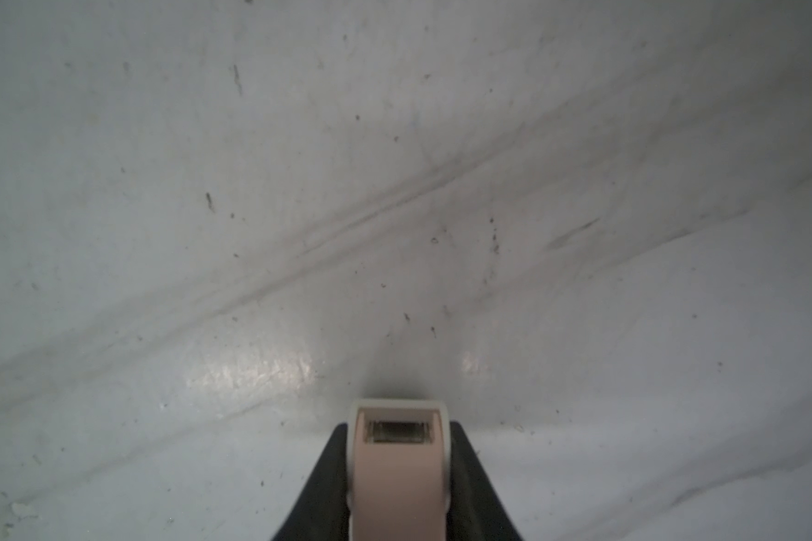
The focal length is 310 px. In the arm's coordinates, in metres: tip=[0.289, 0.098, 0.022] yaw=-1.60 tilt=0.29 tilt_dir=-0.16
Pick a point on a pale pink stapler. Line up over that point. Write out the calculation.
Pale pink stapler: at (400, 470)
Going straight down, the gripper lands at: (400, 440)
Offset right in the image ≈ 0.000 m
Offset up in the image ≈ 0.005 m, after correcting for the viewing angle (in raw pixels, the point is below the landing spot)
Image right, in the arm's axes = (cos(yaw), sin(yaw)) = (cos(-1.60), sin(-1.60)) = (-0.029, -1.000)
Image up, in the arm's axes = (-sin(yaw), cos(yaw)) = (1.000, -0.029)
Move = offset right · image right + offset up · image up = 0.000 · (-0.029, -1.000) + 0.005 · (1.000, -0.029) = (0.005, 0.000) m
New position = tip + move = (0.289, 0.098) + (0.005, 0.000) = (0.294, 0.098) m
Length of the move = √(0.005² + 0.000²) = 0.005 m
Lined up before the move (within 0.02 m)? 0.005 < 0.02, so yes
